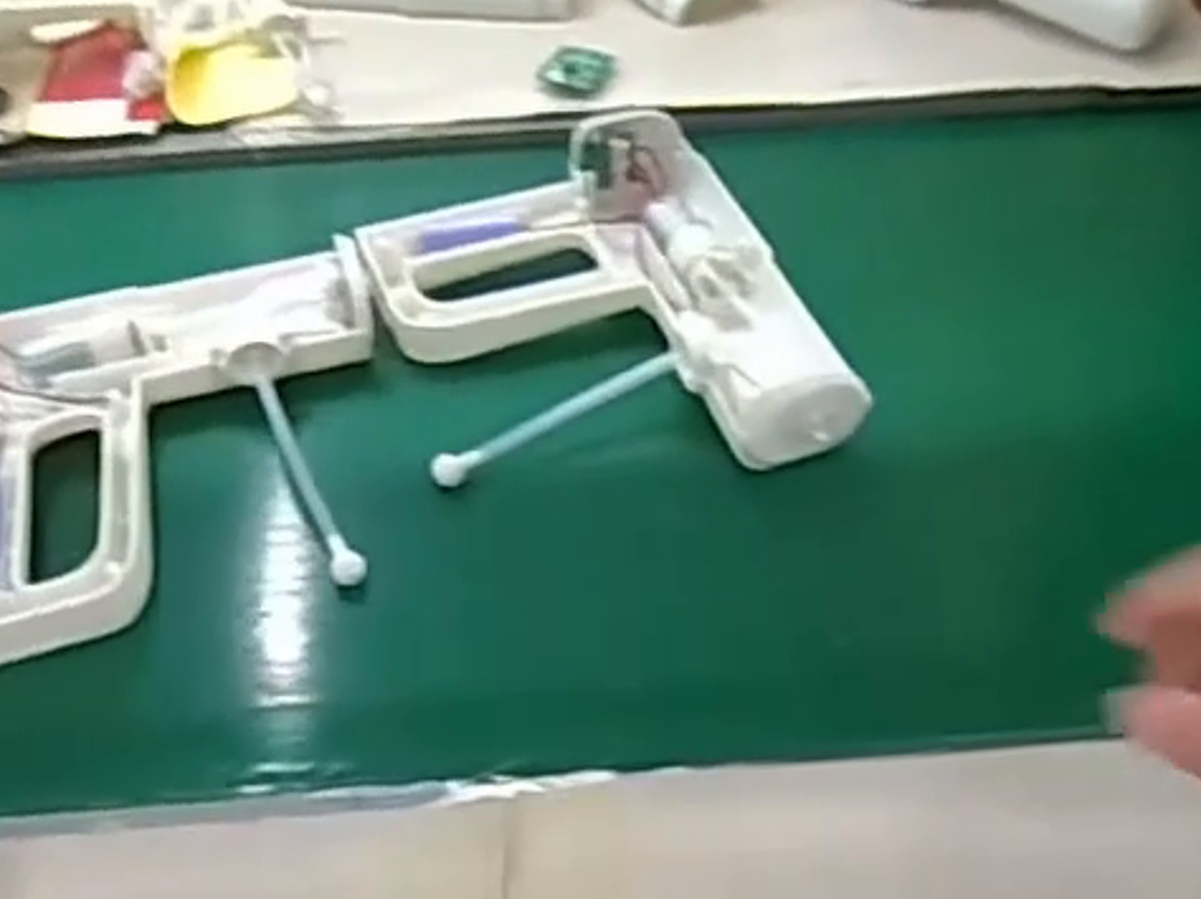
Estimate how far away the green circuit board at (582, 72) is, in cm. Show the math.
Edges: (537, 71), (616, 71)
Real span ≈ 4.6 cm
Apparent span = 616 - 537 = 79 px
Focal length ≈ 1420 px
Distance = focal length * real span / apparent span = 1420 * 4.6 / 79 = 82.7 cm
